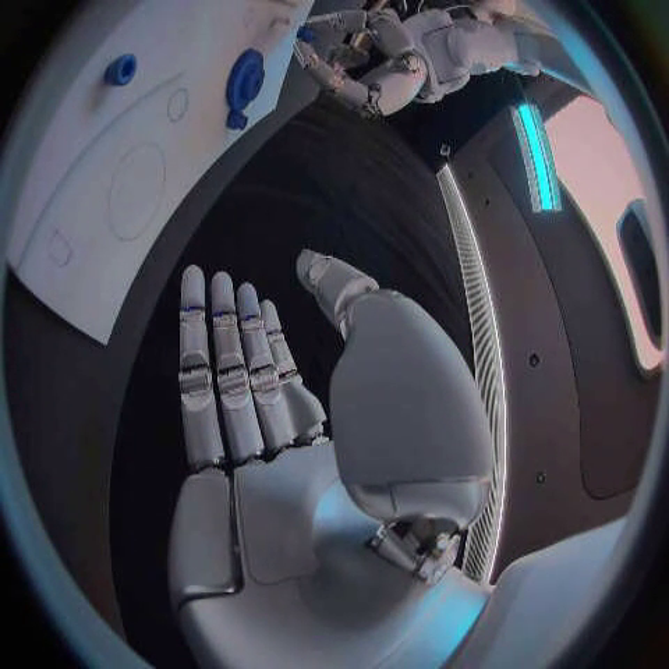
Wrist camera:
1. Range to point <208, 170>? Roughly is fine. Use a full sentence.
The distance from the camera to point <208, 170> is 17 cm.
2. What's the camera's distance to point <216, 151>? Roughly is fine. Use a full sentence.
From the look of it, point <216, 151> is 17 cm from the camera.
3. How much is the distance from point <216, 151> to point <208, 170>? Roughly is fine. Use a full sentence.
The distance of point <216, 151> from point <208, 170> is about 2 cm.
